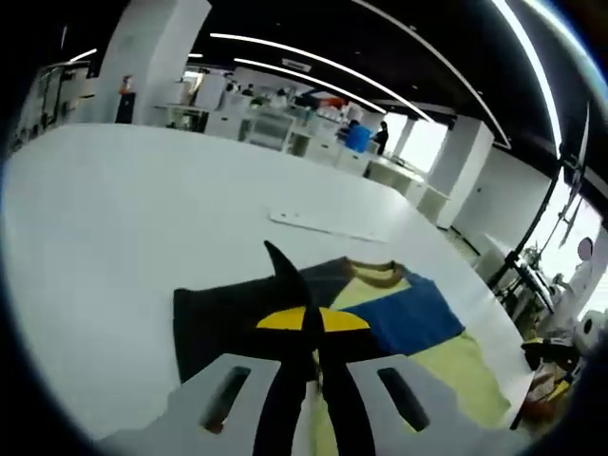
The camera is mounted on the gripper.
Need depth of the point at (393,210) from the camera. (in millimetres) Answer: Around 742 millimetres.
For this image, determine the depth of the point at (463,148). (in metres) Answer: About 2.981 metres from the camera.
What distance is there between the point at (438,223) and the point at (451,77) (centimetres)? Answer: 291.4 centimetres or so.
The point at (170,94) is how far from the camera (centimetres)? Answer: About 152.1 centimetres from the camera.
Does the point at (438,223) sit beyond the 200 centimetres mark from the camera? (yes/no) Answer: Yes
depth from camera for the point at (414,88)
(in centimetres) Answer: About 347.6 centimetres.
